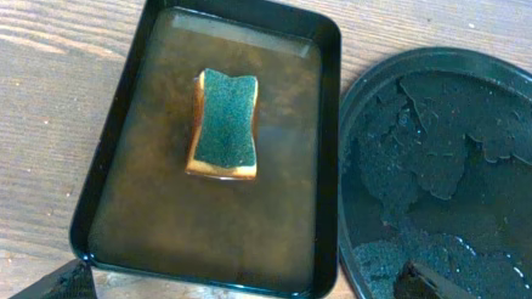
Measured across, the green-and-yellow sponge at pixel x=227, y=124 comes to 4.9 centimeters.
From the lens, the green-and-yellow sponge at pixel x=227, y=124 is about 32.5 centimeters away.
